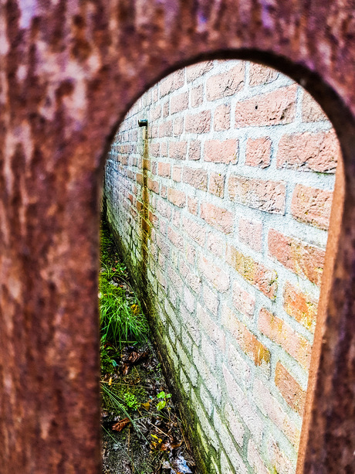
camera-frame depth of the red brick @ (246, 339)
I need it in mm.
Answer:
From where the picture was taken, the red brick @ (246, 339) is about 791 millimeters away.
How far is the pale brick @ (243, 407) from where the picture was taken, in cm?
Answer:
From the lens, the pale brick @ (243, 407) is about 81.3 centimeters away.
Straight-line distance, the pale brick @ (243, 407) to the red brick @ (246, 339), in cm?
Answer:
The vector from the pale brick @ (243, 407) to the red brick @ (246, 339) has a length of 12.5 centimeters.
